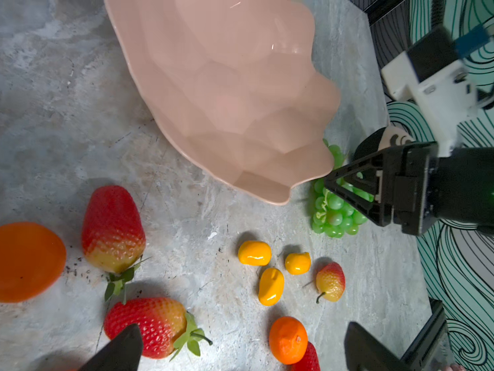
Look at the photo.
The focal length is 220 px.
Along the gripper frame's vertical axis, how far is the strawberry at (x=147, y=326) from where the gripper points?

down by 0.055 m

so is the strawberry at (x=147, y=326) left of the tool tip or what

yes

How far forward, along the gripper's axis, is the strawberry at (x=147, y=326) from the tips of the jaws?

approx. 0.042 m

